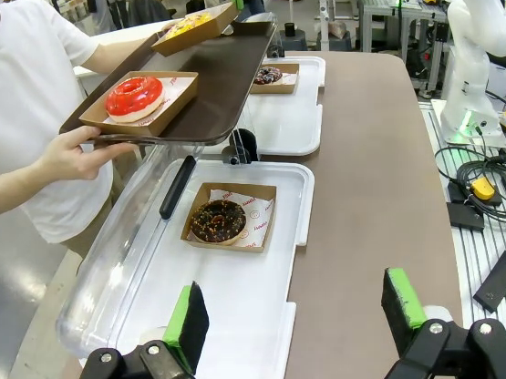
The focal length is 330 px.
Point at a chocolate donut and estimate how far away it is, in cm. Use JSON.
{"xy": [219, 221], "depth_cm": 54.7}
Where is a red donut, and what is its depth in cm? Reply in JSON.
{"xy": [138, 97], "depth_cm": 39.5}
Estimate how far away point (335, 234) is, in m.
0.539
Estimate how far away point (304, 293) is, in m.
0.473
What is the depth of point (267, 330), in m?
0.427
